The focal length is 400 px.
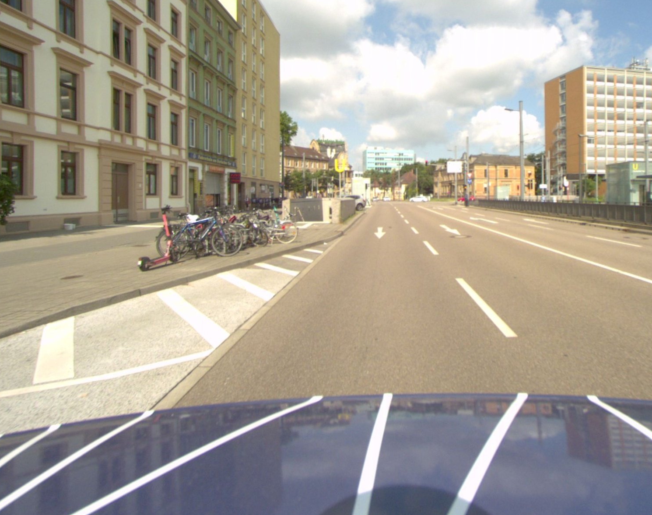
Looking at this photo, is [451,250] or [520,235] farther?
[520,235]

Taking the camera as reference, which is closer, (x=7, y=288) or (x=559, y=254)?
(x=7, y=288)

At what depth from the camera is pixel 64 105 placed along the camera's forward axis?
19.9 meters

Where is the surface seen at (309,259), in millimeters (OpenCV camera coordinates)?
(-330, 5, 10998)

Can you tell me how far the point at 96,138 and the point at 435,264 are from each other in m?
18.1

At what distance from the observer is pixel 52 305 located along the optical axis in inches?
251

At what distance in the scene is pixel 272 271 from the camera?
367 inches

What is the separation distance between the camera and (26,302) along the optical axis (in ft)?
22.2

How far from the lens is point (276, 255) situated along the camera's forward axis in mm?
10827

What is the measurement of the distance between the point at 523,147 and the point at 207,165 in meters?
24.8

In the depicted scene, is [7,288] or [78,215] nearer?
[7,288]

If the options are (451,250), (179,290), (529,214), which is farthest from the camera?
(529,214)

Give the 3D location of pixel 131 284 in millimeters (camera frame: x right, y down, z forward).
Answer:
(-3269, 390, 7752)

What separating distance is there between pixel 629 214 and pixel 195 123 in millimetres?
27790

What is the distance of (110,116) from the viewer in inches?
805

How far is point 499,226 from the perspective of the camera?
57.2ft

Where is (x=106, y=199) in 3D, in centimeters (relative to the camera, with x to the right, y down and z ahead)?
(-1020, -293, 2073)

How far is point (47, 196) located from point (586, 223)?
2438 cm

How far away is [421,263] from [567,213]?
1784cm

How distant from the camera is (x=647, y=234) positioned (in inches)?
547

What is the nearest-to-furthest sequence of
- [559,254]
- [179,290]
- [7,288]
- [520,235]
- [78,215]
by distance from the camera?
[179,290], [7,288], [559,254], [520,235], [78,215]

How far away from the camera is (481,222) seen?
2030 cm

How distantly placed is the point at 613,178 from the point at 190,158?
121 feet
